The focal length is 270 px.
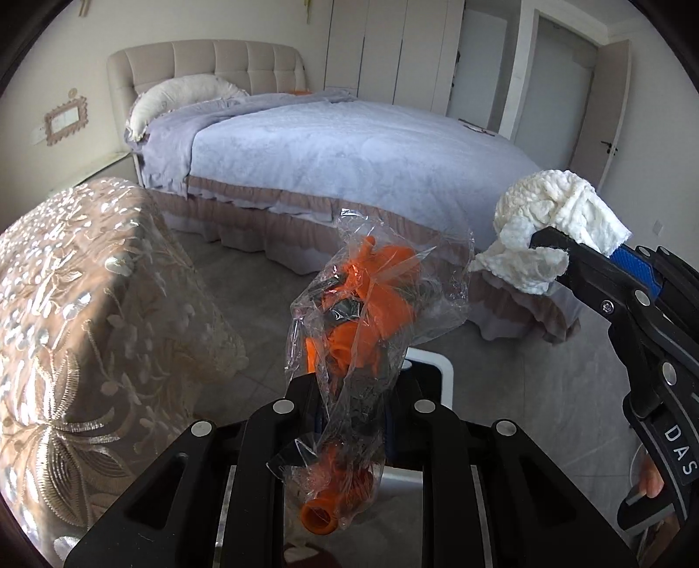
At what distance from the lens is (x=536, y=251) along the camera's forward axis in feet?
0.249

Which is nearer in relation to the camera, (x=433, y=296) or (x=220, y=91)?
(x=433, y=296)

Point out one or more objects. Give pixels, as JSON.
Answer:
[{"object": "beige embroidered cloth", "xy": [73, 306]}]

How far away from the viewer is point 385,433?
7.4cm

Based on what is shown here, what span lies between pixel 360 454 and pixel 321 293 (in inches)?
2.44

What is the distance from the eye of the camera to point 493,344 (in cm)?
78.5

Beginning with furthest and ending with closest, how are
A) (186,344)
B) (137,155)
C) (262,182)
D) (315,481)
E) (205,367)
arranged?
1. (137,155)
2. (262,182)
3. (205,367)
4. (186,344)
5. (315,481)

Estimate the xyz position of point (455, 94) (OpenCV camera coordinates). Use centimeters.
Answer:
(136.6, -260.0, 263.4)

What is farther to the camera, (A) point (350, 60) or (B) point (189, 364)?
(A) point (350, 60)

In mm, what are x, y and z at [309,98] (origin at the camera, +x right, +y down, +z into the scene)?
(-257, -1217, 1357)

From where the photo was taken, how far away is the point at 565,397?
0.634m

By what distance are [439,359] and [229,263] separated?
0.850 m

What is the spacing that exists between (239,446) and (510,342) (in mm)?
939

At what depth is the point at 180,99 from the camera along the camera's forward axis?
2.999 feet

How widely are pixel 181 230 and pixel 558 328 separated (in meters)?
1.507

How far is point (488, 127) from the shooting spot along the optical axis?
301.1 centimetres

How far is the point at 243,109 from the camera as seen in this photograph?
96.4 cm

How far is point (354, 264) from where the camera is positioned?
0.343 ft
